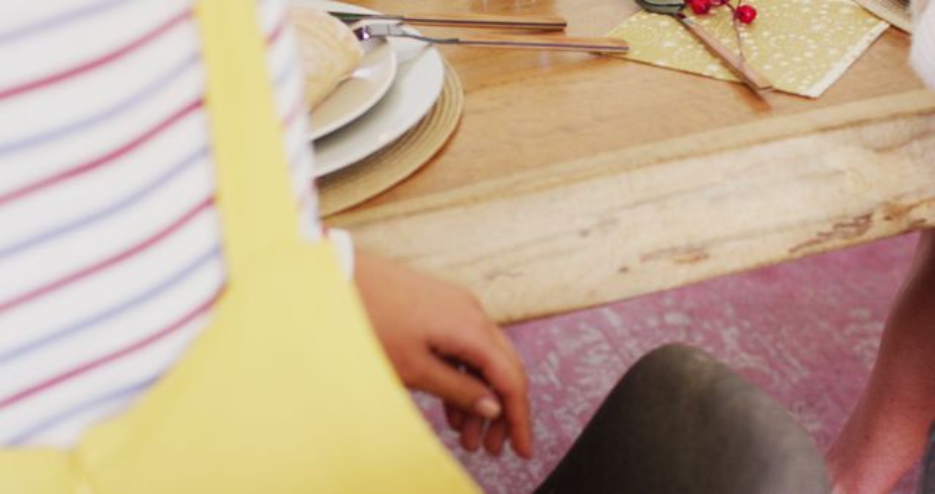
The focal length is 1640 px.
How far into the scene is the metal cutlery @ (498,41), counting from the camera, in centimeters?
The camera is 116.7 centimeters from the metal cutlery @ (498,41).

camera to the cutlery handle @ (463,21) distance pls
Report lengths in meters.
I'd say 1.197 meters.

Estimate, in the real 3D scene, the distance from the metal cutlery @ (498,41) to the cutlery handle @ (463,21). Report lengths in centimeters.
4.3 centimeters or so.

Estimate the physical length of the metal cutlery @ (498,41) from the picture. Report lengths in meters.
My estimate is 0.193 meters.

